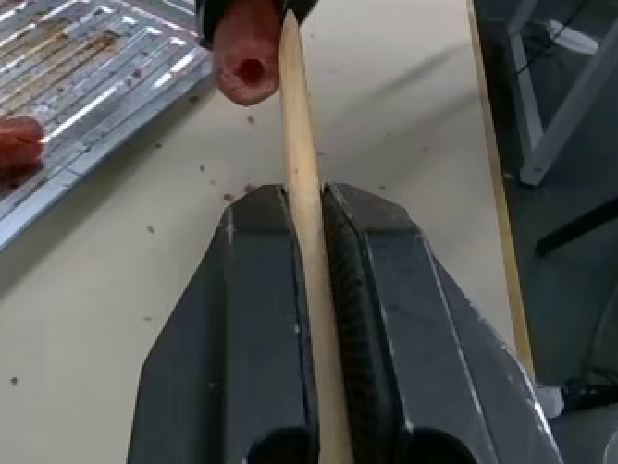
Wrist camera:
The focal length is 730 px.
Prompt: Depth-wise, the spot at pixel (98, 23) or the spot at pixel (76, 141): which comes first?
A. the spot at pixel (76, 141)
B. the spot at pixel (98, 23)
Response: A

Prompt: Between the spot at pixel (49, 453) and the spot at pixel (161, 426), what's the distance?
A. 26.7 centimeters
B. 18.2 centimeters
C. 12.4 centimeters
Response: C

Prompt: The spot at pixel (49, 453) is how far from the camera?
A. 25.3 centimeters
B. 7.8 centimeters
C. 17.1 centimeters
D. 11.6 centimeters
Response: C

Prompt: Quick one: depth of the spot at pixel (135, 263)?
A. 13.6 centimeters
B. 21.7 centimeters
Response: B

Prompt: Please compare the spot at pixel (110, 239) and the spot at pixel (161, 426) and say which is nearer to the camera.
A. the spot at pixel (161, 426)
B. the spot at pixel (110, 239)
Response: A

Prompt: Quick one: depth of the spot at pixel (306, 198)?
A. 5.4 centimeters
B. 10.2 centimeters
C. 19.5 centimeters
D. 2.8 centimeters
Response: B

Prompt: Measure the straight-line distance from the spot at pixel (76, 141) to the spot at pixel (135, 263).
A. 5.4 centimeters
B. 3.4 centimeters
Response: A

